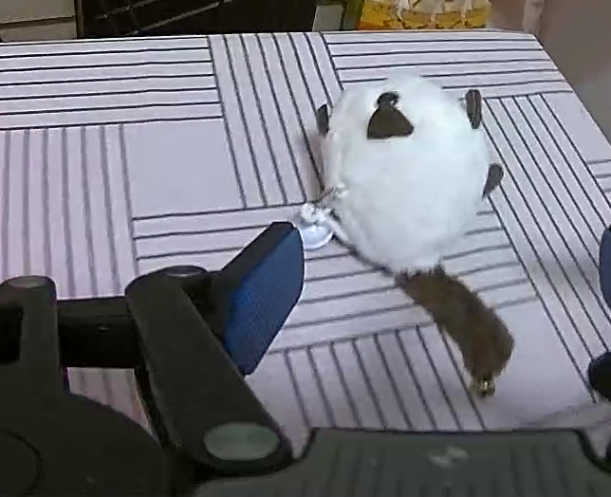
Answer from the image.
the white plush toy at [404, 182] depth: 299 millimetres
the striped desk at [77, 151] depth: 349 millimetres
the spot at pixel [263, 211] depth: 346 millimetres
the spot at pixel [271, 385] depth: 296 millimetres
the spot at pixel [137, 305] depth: 100 millimetres
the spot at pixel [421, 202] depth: 301 millimetres
